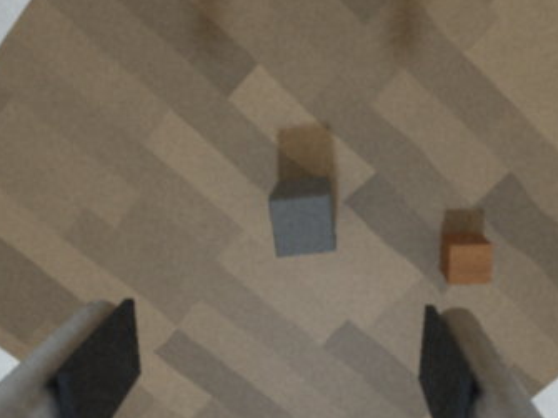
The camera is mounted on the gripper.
1. What left-right shift would put the TCP in line with the cube at (465, 258)?
(1) right: 8.3 cm
(2) left: 8.3 cm
(1) right: 8.3 cm
2. For the gripper to line up with the block at (302, 217), what vertical move in the end effector's frame is needed?
up: 0.9 cm
3. Fingertips: closer than 30 cm to the point at (285, 115)?
(1) No
(2) Yes
(2) Yes
4. Estimate how far from the lens the cube at (465, 258) is.
(1) 7.8 cm
(2) 23.2 cm
(3) 40.2 cm
(4) 13.4 cm
(2) 23.2 cm
